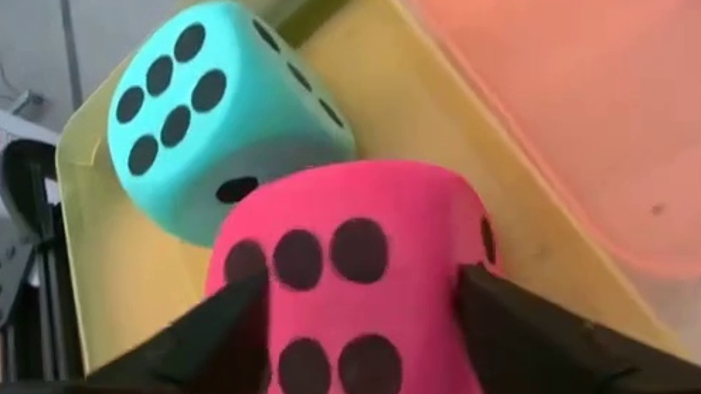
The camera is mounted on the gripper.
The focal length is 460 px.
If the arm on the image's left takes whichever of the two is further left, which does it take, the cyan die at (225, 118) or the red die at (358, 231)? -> the cyan die
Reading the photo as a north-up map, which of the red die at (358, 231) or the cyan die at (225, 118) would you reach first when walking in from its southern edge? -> the red die
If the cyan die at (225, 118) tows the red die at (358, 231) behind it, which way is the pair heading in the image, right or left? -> left
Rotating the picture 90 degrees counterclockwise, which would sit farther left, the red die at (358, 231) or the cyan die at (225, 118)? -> the cyan die
